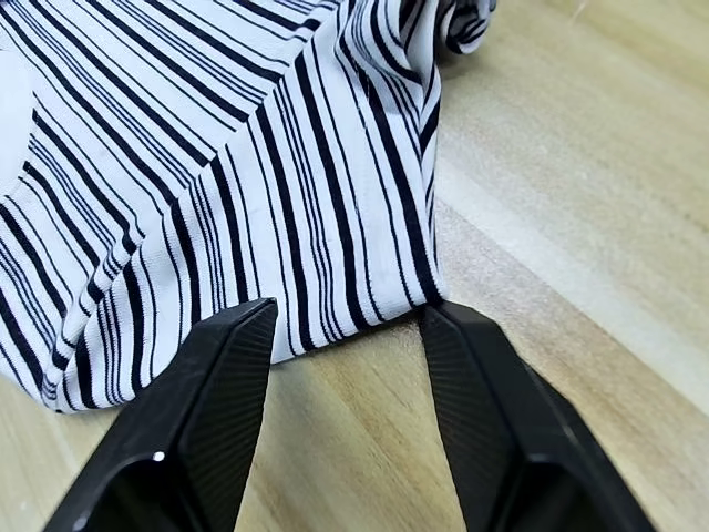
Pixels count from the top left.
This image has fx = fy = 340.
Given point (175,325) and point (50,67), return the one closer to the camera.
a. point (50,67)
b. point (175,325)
b.
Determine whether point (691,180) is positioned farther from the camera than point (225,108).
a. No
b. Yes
a.
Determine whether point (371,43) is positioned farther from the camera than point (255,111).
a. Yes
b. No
b.
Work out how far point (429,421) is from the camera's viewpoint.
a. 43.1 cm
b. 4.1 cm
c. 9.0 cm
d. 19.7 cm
c.
